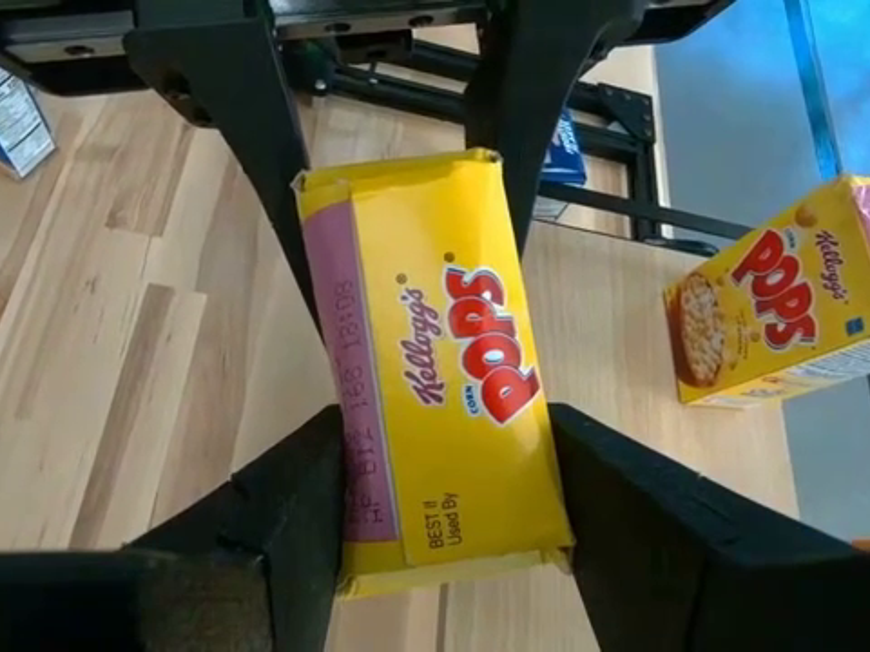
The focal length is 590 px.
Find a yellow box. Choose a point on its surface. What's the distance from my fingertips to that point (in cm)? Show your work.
Where the fingertips would meet: at (455, 425), depth ≈ 10.9 cm
Yellow box: at (825, 301), depth ≈ 24.8 cm
Forward = object depth − fingertip depth = 24.8 − 10.9 = 13.9 cm
Right of the fingertips ≈ 17.1 cm
Down from the fingertips ≈ -2.9 cm
Total distance = √(forward² + right² + down²) = √(13.9² + 17.1² + (-2.9)²) = 22.2 cm
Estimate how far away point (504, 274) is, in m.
0.098
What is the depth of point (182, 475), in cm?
39.6
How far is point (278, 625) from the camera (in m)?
0.064
